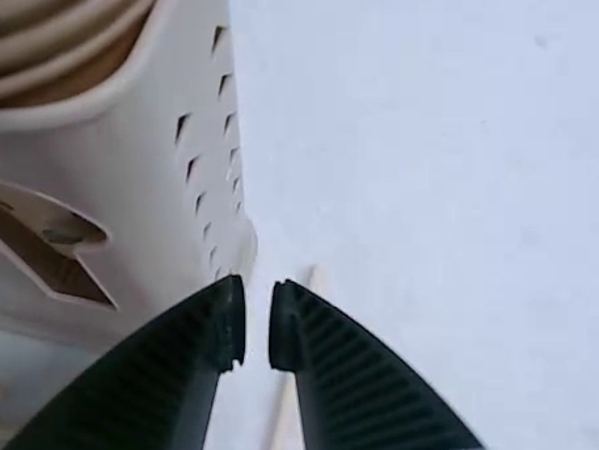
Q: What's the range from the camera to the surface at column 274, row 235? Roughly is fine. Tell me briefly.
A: Estimated at 26 centimetres.
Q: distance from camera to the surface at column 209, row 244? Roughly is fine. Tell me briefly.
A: About 18 centimetres.
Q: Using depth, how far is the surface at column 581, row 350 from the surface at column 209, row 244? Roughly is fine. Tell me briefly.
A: Straight line: 15 centimetres.
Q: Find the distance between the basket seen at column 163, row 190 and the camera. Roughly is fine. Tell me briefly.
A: It's about 13 centimetres away.
